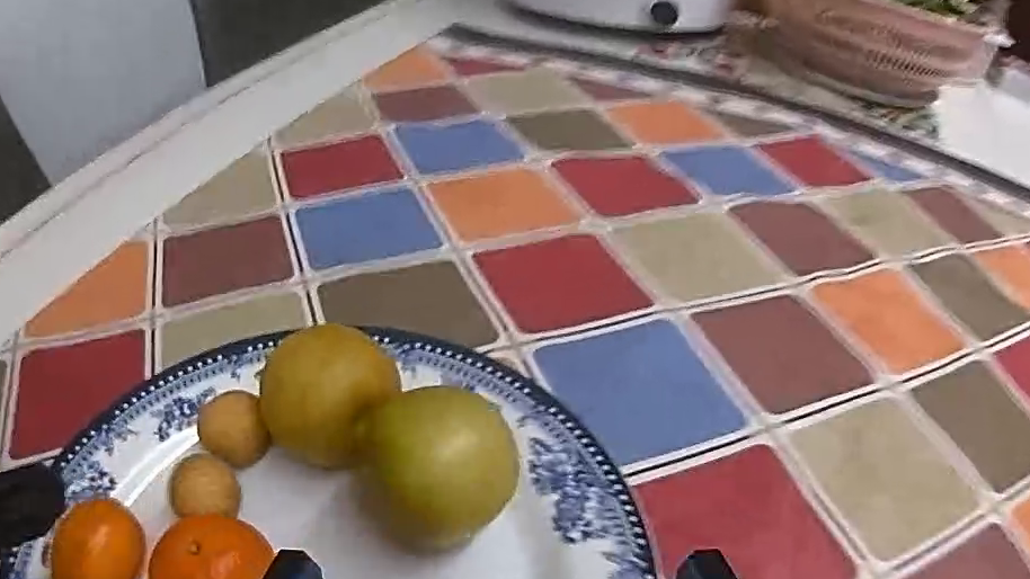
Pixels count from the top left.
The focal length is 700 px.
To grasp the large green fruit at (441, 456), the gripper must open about 4.5 cm.
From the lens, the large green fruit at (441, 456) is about 19.1 cm away.
